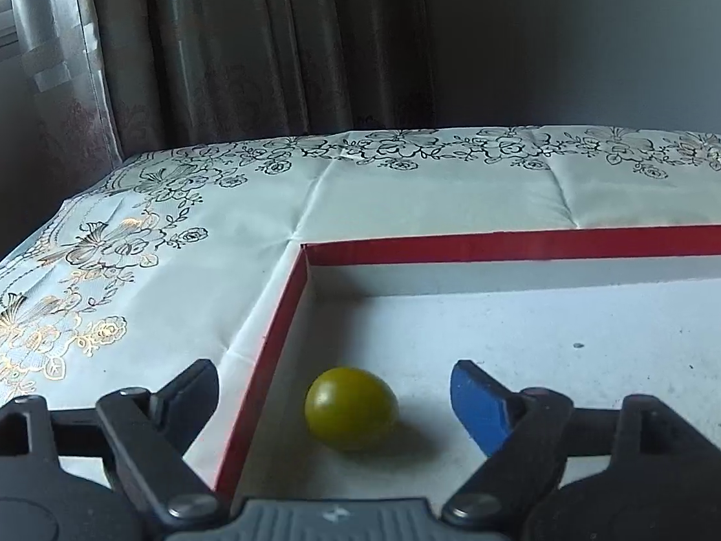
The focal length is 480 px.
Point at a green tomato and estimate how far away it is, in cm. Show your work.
Pixel: (350, 408)
Edge pixels: (309, 389), (390, 430)
Apparent span = sqrt((390 - 309)**2 + (430 - 389)**2) = 91 px
True span ~ 3.5 cm
Distance = focal length * true span / apparent span = 480 * 3.5 / 91 = 18.5 cm
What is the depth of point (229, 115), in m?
0.711
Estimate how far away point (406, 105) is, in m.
1.200
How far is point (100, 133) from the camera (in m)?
0.588
